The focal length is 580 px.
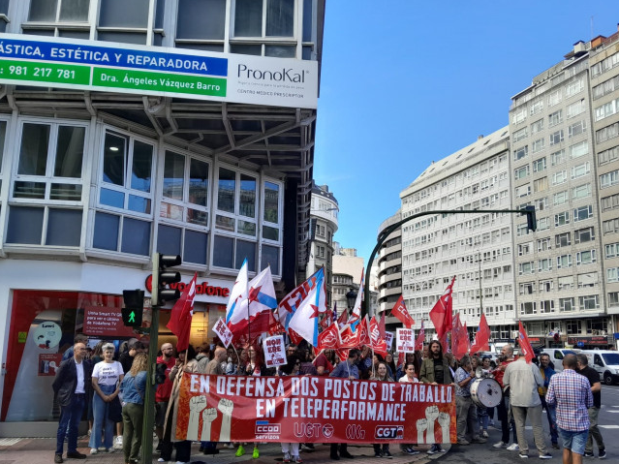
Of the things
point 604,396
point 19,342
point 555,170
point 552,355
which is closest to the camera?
point 19,342

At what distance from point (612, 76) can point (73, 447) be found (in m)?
65.2

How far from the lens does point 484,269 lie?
78297mm

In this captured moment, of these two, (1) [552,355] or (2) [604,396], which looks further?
(1) [552,355]

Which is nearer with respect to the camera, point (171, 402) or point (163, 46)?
point (171, 402)

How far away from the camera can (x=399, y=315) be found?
17.0 metres

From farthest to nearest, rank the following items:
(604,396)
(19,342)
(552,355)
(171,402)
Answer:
(552,355)
(604,396)
(19,342)
(171,402)

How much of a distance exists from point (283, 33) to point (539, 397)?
9.70 meters

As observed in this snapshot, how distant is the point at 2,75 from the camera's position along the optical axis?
38.8ft

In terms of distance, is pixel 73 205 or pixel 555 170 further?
pixel 555 170

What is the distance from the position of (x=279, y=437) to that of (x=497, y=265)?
234 ft

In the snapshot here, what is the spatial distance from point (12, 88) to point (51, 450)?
23.9 feet

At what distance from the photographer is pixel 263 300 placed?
36.8 ft

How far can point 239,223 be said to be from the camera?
15.9 meters

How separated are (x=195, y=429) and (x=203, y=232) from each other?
6.63 m

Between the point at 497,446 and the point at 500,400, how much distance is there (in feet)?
2.96

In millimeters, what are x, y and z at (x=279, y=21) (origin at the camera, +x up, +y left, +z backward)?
(4992, 714, -13945)

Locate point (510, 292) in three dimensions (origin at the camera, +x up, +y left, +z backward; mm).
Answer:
(-7649, -25613, -73331)

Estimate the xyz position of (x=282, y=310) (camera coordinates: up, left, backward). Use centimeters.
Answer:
(-172, 59, -1266)

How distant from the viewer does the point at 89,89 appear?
39.7ft

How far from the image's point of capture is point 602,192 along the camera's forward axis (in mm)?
60710

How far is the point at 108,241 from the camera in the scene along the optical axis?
12751 millimetres

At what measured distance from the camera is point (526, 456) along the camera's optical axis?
10.1m
